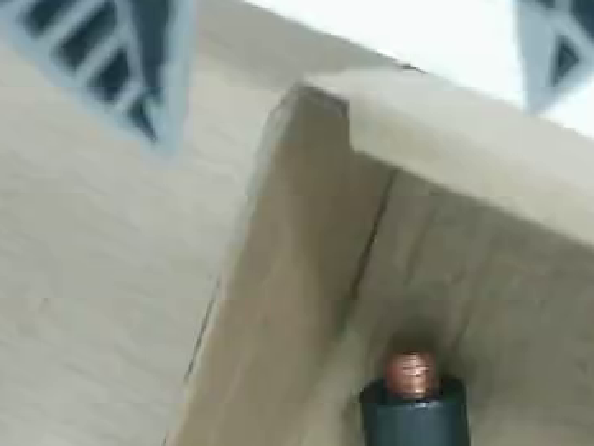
What's the depth of point x=344, y=428 in this frame in centimeters? Digits only. 22.3
Give the depth of point x=359, y=374 relative to the camera. In centimeters, please. Digits only. 22.4
What's the distance from my viewpoint to point x=420, y=413 in centimeters? Digits only. 19.9
Point x=420, y=413 from point x=524, y=405, distance in centimeters? Digits only. 3.8
what is distance of point x=201, y=285 to the camera
In centimeters, please. Digits only. 24.7
In the actual world, point x=344, y=428 is how far from point x=395, y=311 in centimeters? Digits only. 3.8
